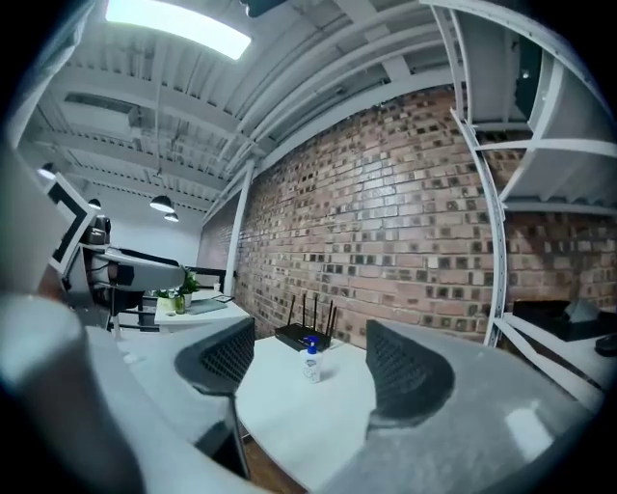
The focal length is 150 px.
In terms of depth, which comes first from the camera: the bottle at pixel x=310, y=364 or the spot at pixel x=330, y=357?
the bottle at pixel x=310, y=364
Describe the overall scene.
This is an indoor workspace with an exposed brick wall, a white ceiling with visible beams and pipes, and hanging lamps. A white table in front of the gripper holds a small bottle and a black device with antennas. Another white table with greenery on it stands further back, and white metal shelving is on the right.
Tell me the distance from the viewpoint to the spot at pixel x=284, y=136.
roughly 1.74 metres
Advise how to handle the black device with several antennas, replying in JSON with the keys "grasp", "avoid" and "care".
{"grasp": "hold the flat main body by its sides", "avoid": "pulling or squeezing the antennas", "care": "check for attached cables before lifting and keep it level"}
What is the depth value of the spot at pixel x=265, y=258?
roughly 1.32 metres
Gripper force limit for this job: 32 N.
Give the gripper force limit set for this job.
32 N
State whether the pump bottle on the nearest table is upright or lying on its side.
Upright
Depth-wise, the spot at pixel x=355, y=284 or the spot at pixel x=263, y=212: which comes first?
the spot at pixel x=355, y=284
